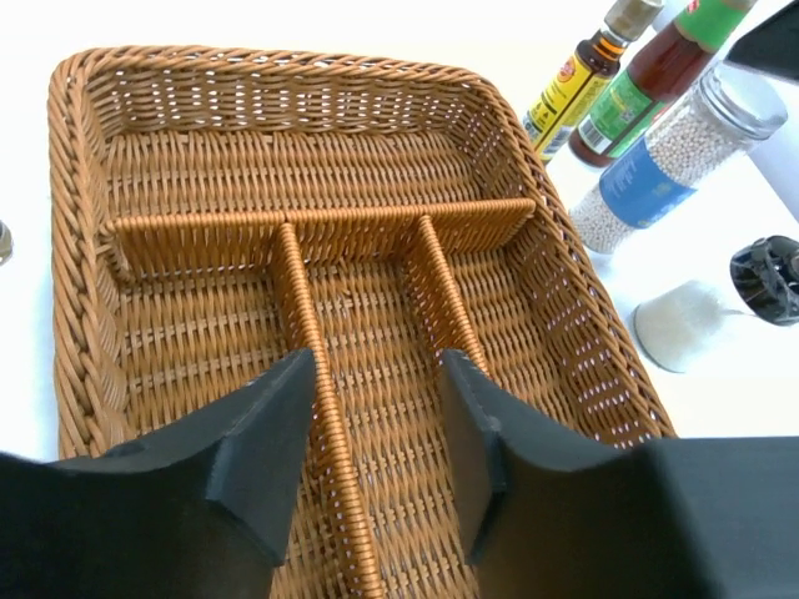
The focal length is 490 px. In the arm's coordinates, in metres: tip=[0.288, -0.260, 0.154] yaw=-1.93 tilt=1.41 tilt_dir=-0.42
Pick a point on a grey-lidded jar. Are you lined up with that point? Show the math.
Grey-lidded jar: pixel (730, 111)
Where the gripper would land if lowered vertically: (321, 430)
Offset right in the image ≈ 0.220 m
Offset up in the image ≈ 0.190 m
Image right, in the arm's axes = (cos(yaw), sin(yaw)) = (cos(-1.93), sin(-1.93)) = (-0.352, -0.936)
Image up, in the arm's axes = (-sin(yaw), cos(yaw)) = (0.936, -0.352)
Move = offset right × image right + offset up × image up = 0.220 × (-0.352, -0.936) + 0.190 × (0.936, -0.352) = (0.100, -0.273) m
New position = tip + move = (0.288, -0.260) + (0.100, -0.273) = (0.388, -0.533) m
Length of the move = √(0.100² + (-0.273)²) = 0.291 m
Lined up (within 0.02 m)? 0.291 ≥ 0.02, so no
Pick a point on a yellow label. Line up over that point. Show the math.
Yellow label: pixel (567, 99)
Where the gripper would land if lowered vertically: (321, 430)
Offset right in the image ≈ 0.168 m
Offset up in the image ≈ 0.264 m
Image right, in the arm's axes = (cos(yaw), sin(yaw)) = (cos(-1.93), sin(-1.93)) = (-0.352, -0.936)
Image up, in the arm's axes = (-sin(yaw), cos(yaw)) = (0.936, -0.352)
Move = offset right × image right + offset up × image up = 0.168 × (-0.352, -0.936) + 0.264 × (0.936, -0.352) = (0.188, -0.250) m
New position = tip + move = (0.288, -0.260) + (0.188, -0.250) = (0.476, -0.510) m
Length of the move = √(0.188² + (-0.250)²) = 0.313 m
Already lined up (within 0.02 m)? 0.313 ≥ 0.02, so no
